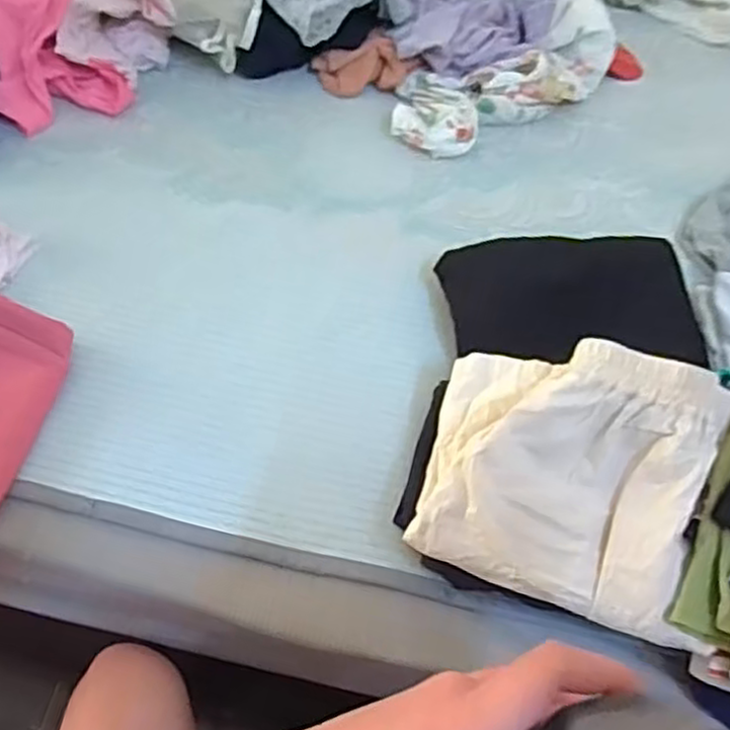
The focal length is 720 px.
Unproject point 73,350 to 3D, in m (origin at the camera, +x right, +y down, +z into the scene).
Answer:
(-0.272, -0.013, 0.639)

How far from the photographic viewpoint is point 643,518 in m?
0.520

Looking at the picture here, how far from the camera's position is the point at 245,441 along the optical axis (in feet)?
2.074

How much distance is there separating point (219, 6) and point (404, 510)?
2.113 ft

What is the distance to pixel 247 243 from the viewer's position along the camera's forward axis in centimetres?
76.8

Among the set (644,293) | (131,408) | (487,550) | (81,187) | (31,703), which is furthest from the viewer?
(31,703)

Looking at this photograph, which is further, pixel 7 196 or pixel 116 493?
pixel 7 196

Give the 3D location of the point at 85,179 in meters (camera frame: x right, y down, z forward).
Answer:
(-0.312, -0.203, 0.785)

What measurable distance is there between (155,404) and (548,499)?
34.4 cm

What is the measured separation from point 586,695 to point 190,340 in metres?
0.524

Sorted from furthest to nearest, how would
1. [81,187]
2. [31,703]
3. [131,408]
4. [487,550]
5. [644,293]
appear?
[31,703] > [81,187] > [644,293] > [131,408] > [487,550]

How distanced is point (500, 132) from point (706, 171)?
0.744 feet

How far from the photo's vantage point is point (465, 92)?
3.034 feet

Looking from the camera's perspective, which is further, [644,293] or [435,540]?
[644,293]

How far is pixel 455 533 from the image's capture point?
1.719 feet

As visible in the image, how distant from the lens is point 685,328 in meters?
0.677

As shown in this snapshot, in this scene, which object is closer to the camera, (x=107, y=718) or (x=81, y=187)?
(x=107, y=718)

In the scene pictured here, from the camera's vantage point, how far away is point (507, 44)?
0.921 meters

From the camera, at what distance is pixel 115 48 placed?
886mm

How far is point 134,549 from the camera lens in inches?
22.84

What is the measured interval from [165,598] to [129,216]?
411 millimetres

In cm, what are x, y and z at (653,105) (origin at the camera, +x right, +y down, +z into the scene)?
(34.0, -30.6, 99.3)

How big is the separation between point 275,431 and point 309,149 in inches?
15.10
